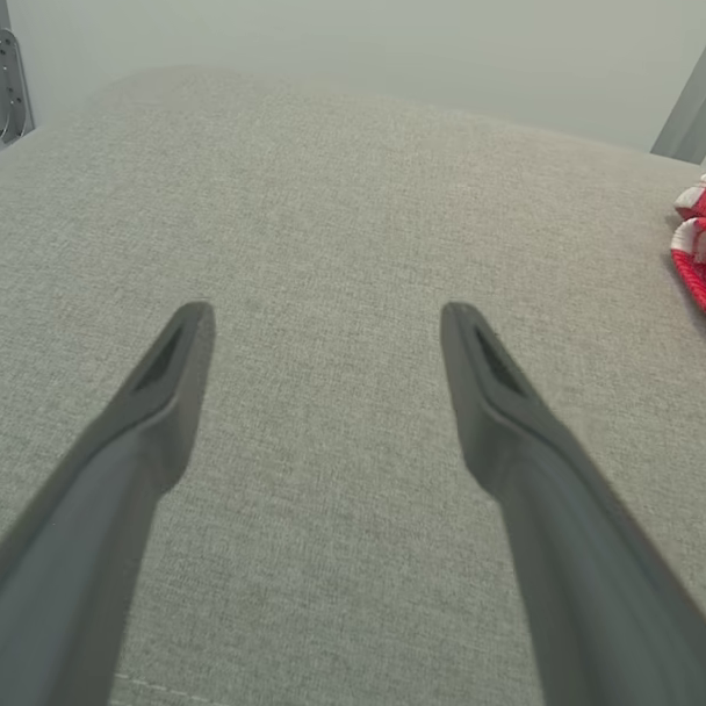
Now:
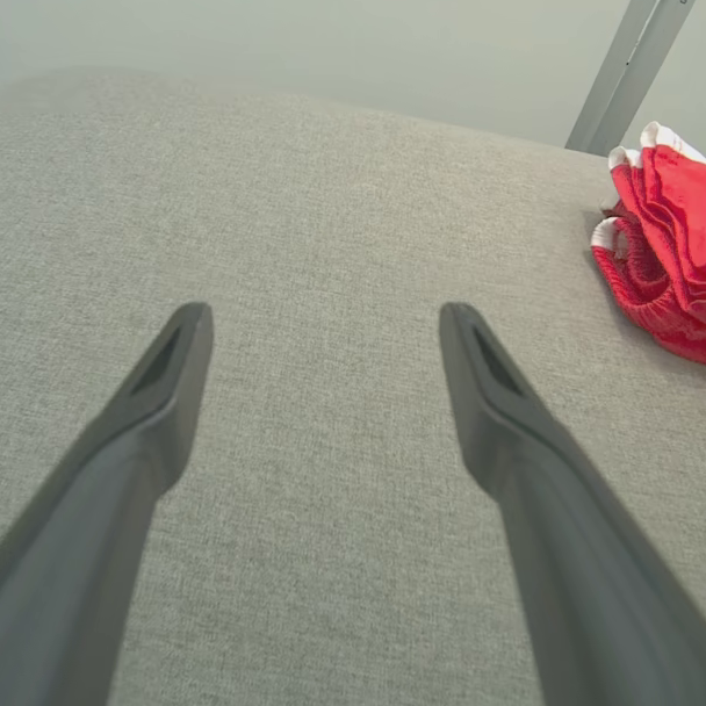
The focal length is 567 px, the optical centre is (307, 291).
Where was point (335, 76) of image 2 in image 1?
[416, 77]
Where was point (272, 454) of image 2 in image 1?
[383, 436]
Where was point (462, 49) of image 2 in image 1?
[548, 52]
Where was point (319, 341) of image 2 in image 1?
[424, 334]
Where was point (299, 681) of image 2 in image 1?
[413, 647]
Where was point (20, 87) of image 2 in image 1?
[127, 84]
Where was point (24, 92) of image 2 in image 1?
[132, 88]
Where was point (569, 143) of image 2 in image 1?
[655, 148]
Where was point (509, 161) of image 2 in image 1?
[602, 167]
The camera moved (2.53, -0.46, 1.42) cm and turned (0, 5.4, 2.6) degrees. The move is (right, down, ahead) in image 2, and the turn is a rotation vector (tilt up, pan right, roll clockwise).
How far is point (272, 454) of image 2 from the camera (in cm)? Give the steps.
Match in image 1: (383, 436)
Lens distortion: small
Without the rotation = (383, 436) rotated by (0, -5.4, -2.6) degrees = (336, 432)
Shift in x = 336 − 272 = 64 px
Pixels from centre = 336 − 307 = 29 px
Depth = (focal length × move right − pixels from centre × move ahead) ÷ shift = (567 × 2.53 − 29 × 1.42) ÷ 64 = (1434.51 − 41.18) ÷ 64 = 1393.33 ÷ 64 = 21.8 cm
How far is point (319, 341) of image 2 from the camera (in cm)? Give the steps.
Match in image 1: (424, 334)
Lens distortion: small
Without the rotation = (424, 334) rotated by (0, -5.4, -2.6) degrees = (371, 329)
Shift in x = 371 − 319 = 52 px
Pixels from centre = 371 − 307 = 64 px
Depth = (focal length × move right − pixels from centre × move ahead) ÷ shift = (567 × 2.53 − 64 × 1.42) ÷ 52 = (1434.51 − 90.88) ÷ 52 = 1343.63 ÷ 52 = 25.8 cm
